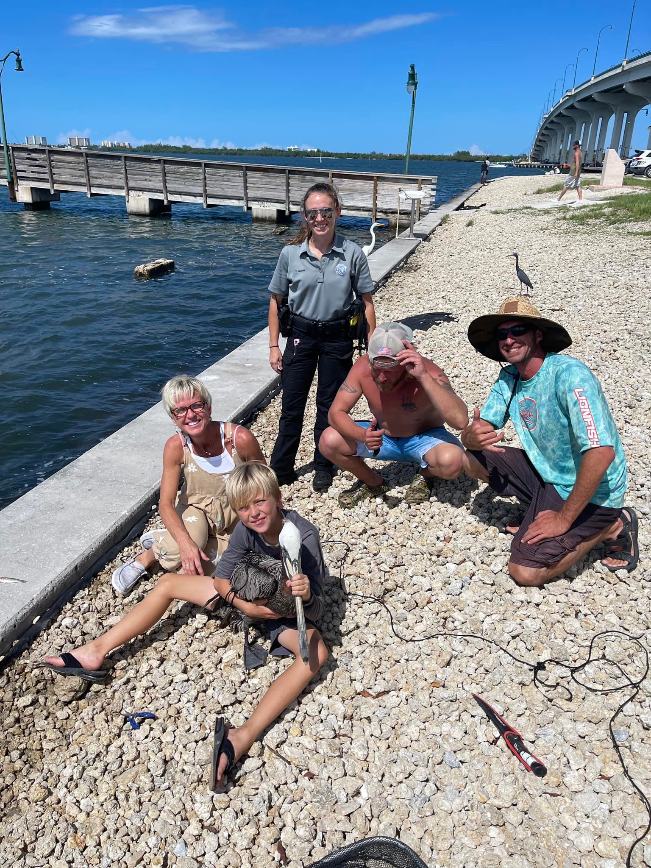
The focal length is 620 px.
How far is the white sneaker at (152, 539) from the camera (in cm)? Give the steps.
Edge pixels: (141, 545), (164, 527)
Physical size parallel to the image plane ≈ 17.8 cm
Size in pixels = √((164 - 141)² + (545 - 527)²) = 29 px
Depth = focal length · physical size / size in pixels = 620 · 17.8 / 29 = 380.6 cm
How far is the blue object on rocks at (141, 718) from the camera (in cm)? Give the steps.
Edge pixels: (124, 721), (157, 717)
Physical size parallel to the image plane ≈ 15.5 cm
Size in pixels = √((157 - 124)² + (721 - 717)²) = 33 px
Depth = focal length · physical size / size in pixels = 620 · 15.5 / 33 = 291.2 cm
